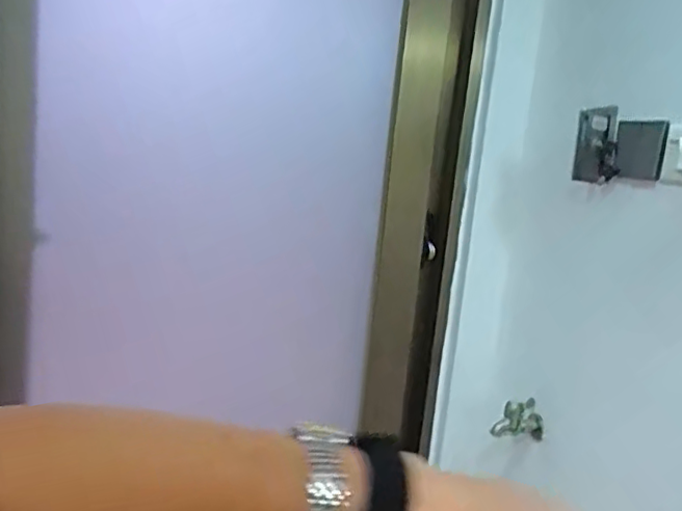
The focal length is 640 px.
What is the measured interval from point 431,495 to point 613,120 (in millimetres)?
980

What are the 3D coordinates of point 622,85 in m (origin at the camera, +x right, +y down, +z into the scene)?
(0.563, -0.341, 1.315)

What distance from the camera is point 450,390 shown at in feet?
5.02

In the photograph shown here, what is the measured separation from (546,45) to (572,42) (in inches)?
1.90

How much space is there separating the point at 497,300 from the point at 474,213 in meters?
0.22

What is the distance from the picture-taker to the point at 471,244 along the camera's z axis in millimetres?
1475

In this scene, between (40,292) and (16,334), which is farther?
(16,334)

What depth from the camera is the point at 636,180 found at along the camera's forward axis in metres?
1.06

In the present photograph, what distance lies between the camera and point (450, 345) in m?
1.53

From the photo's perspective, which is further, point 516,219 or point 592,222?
point 516,219

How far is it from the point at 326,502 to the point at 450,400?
1.30 meters

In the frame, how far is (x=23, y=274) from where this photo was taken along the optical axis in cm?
138.7

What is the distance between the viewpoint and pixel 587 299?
4.441ft

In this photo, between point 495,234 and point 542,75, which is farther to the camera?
point 495,234

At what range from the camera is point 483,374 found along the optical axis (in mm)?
1532

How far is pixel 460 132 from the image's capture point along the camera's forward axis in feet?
4.67

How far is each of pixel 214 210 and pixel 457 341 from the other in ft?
2.40

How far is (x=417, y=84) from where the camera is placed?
137.5 centimetres

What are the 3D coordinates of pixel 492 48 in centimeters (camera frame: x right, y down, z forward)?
(31.0, -42.6, 132.9)

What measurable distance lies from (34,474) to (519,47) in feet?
4.11

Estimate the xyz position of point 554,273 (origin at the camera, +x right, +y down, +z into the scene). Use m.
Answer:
(0.466, 0.040, 1.422)
